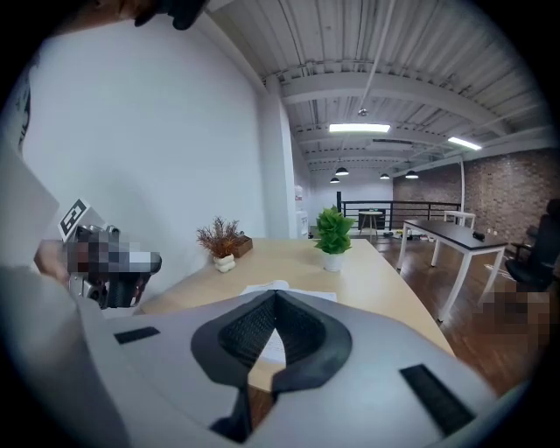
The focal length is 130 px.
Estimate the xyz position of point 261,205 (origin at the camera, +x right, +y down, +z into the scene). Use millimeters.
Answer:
(-185, -243, 1483)

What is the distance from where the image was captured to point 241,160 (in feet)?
3.62

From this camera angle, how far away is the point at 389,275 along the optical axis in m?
0.45

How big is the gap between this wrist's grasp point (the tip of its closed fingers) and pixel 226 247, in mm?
555

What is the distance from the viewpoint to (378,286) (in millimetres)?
403

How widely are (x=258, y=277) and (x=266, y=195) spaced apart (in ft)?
3.91

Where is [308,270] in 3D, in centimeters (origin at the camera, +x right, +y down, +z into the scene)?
(14.5, 20.7, 59.3)

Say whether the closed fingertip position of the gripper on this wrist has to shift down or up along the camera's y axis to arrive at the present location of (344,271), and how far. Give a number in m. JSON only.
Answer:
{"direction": "down", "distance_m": 0.151}

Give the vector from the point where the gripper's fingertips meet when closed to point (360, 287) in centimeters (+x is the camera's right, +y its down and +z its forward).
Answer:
(32.1, 17.6, 31.8)

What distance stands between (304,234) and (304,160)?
3565 mm

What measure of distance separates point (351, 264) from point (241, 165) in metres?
1.13

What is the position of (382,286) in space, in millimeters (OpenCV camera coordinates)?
(398, 227, 397)

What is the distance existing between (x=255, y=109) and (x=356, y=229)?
3764 mm

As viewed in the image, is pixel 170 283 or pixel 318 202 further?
pixel 318 202

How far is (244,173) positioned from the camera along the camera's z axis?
115.6 centimetres

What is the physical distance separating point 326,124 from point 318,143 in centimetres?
116.4

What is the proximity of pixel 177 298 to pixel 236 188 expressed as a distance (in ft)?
2.88

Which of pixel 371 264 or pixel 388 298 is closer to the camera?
pixel 388 298

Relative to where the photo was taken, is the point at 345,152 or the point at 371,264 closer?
the point at 371,264

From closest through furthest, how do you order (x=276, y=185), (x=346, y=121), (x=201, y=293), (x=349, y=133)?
(x=201, y=293) → (x=276, y=185) → (x=346, y=121) → (x=349, y=133)

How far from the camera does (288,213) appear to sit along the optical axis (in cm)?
162.6

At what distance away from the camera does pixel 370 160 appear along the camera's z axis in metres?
4.22

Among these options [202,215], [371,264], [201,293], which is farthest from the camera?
[202,215]

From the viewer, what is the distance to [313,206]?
16.791 feet

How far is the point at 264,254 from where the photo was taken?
84.3 centimetres

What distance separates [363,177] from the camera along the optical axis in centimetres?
447.3

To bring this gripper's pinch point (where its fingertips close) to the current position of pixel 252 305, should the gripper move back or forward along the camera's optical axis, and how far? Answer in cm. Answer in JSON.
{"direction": "back", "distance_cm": 2.6}
